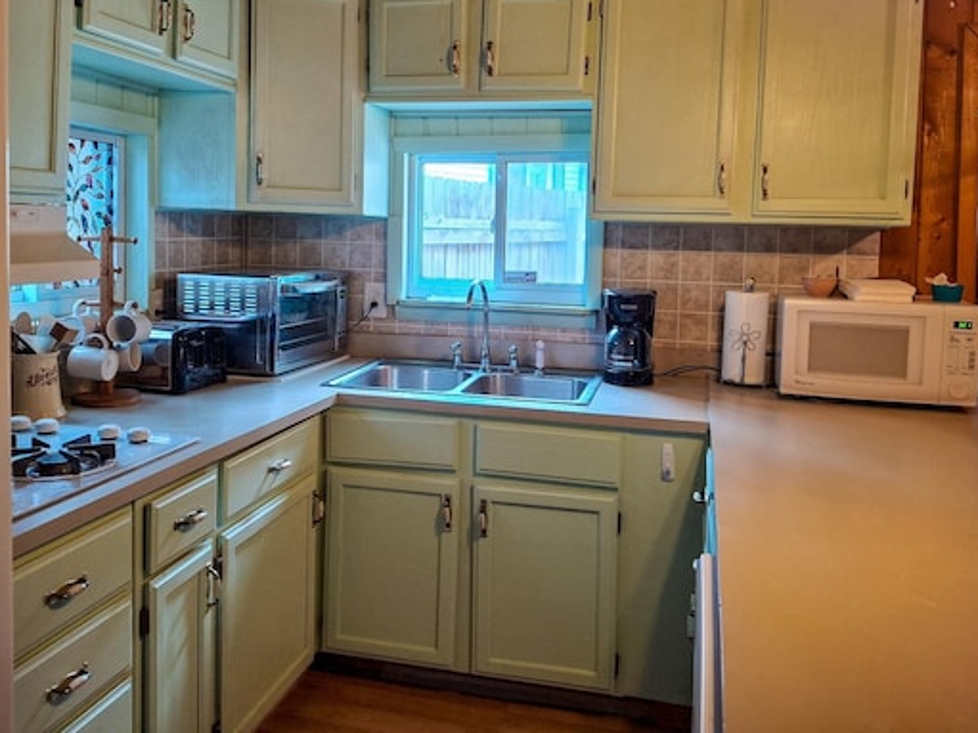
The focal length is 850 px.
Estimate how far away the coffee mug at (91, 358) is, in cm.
212.5
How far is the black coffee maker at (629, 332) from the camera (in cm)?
266.6
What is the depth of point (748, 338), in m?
2.65
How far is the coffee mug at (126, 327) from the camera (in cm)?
220.7
